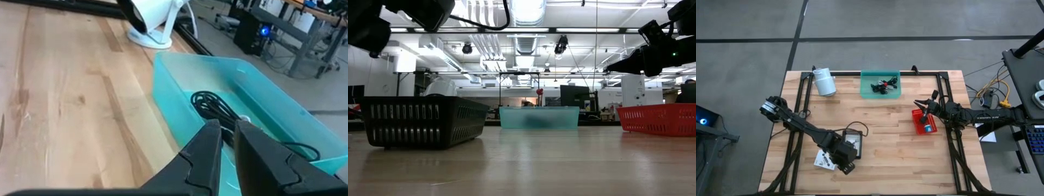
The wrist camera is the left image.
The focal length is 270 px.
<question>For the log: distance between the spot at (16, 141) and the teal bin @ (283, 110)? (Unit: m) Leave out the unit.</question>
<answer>0.352</answer>
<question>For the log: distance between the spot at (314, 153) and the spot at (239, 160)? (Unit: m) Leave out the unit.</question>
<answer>0.311</answer>
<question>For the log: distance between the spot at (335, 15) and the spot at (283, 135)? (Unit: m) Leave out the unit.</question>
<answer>3.305</answer>
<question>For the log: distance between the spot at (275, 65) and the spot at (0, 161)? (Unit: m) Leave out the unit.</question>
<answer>3.577</answer>
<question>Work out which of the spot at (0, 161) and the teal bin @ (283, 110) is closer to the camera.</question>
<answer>spot at (0, 161)</answer>
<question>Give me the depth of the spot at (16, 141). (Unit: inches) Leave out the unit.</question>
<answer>11.7</answer>
